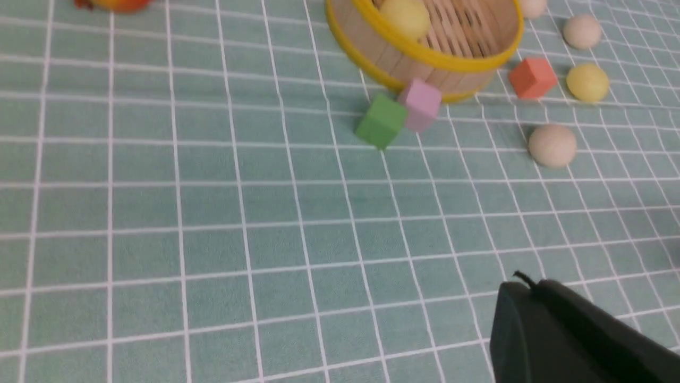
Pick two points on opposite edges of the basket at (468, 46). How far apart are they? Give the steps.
Actual size ≈ 17.7 cm
Edge pixels: (345, 51), (515, 51)
Apparent size = 515 − 345 = 170 px
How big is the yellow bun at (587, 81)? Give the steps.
Actual size ≈ 5.2 cm
Edge pixels: (579, 65), (597, 101)
Apparent size = √((597 − 579)² + (101 − 65)²) = 40 px
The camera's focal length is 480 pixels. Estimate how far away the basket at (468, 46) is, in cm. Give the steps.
Depth = focal length × actual size ÷ apparent size = 480 × 17.7 ÷ 170 = 50.0 cm
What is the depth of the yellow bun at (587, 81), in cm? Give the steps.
Depth = focal length × actual size ÷ apparent size = 480 × 5.2 ÷ 40 = 62.4 cm
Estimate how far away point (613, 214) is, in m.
0.538
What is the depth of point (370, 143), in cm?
46.2
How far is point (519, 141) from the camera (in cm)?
53.4
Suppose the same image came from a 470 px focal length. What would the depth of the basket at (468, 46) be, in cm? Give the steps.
Depth = focal length × actual size ÷ apparent size = 470 × 17.7 ÷ 170 = 48.9 cm
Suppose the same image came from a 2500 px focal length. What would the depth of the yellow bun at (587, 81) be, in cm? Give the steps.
Depth = focal length × actual size ÷ apparent size = 2500 × 5.2 ÷ 40 = 325.0 cm
